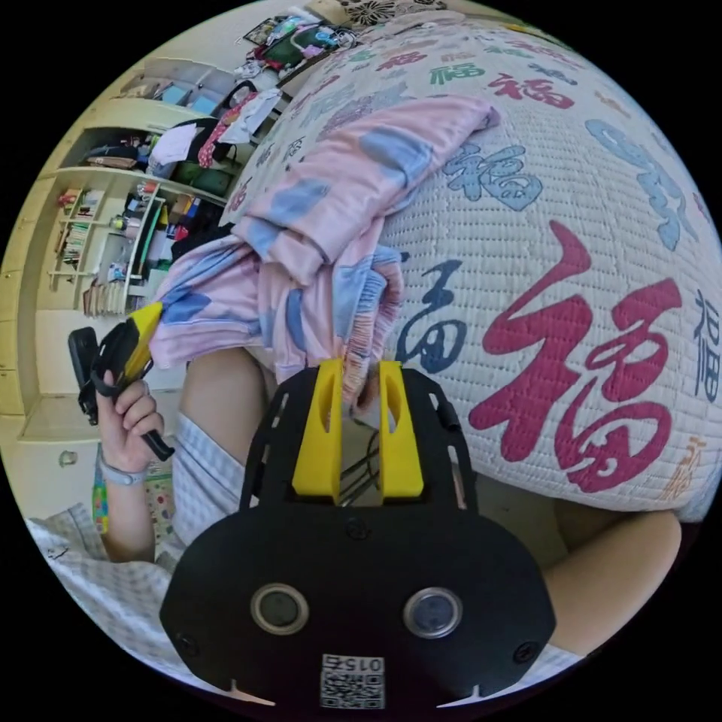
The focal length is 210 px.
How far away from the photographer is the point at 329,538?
42mm

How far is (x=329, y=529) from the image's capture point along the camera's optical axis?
0.044 metres

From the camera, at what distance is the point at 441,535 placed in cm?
4.1

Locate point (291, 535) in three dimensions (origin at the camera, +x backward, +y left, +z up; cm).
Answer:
(-4.2, 1.7, -4.3)

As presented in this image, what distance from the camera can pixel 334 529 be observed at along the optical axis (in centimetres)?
4.4

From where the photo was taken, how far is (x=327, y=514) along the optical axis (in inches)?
1.86

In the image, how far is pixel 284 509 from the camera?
0.048 metres

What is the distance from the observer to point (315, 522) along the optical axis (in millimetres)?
45

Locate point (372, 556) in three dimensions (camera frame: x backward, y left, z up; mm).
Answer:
(-38, -3, -45)

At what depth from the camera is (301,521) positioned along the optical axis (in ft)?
0.149

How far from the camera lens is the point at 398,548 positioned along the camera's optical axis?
4.0 cm

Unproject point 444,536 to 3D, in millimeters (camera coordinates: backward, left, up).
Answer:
(-41, -22, -44)
